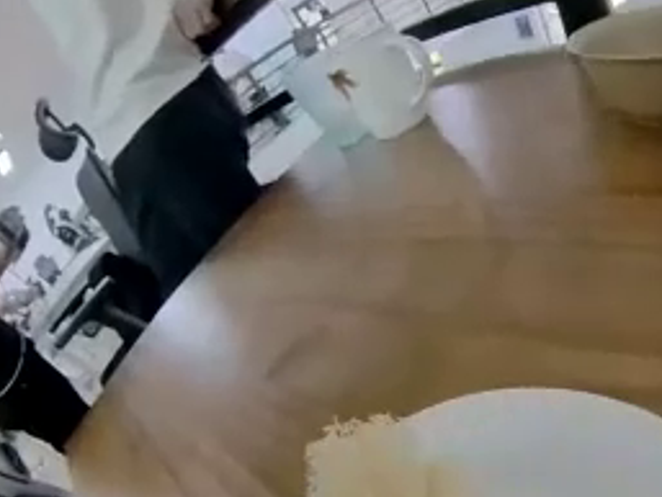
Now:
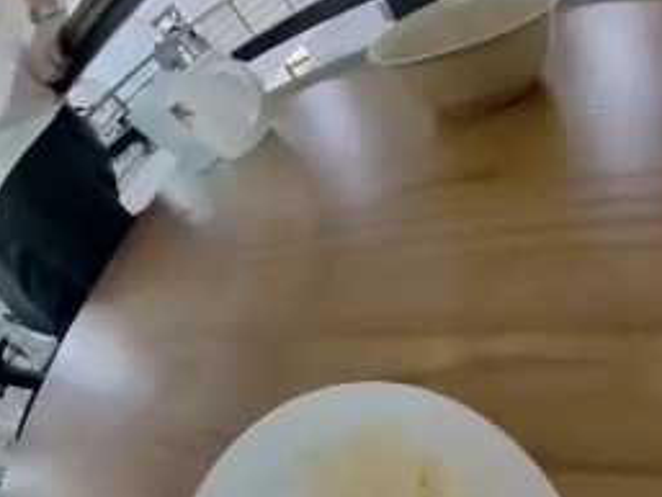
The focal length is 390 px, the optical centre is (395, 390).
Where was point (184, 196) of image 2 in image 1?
[325, 170]
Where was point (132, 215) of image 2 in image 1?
[261, 184]
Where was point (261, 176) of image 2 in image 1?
[415, 159]
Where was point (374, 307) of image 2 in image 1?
[553, 308]
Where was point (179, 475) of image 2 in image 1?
[291, 445]
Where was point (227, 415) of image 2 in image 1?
[361, 393]
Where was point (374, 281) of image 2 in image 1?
[553, 281]
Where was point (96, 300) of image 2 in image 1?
[213, 261]
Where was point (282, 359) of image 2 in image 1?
[435, 344]
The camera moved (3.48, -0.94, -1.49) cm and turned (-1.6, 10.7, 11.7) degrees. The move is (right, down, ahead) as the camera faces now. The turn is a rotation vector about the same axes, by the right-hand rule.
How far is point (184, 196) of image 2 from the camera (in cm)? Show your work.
Same point in image 1: (325, 170)
Lens distortion: too large to triangulate
Depth by eye ~ 36.3 cm
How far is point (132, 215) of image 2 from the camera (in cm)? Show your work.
Same point in image 1: (261, 184)
Lens distortion: too large to triangulate
Depth by eye ~ 67.3 cm
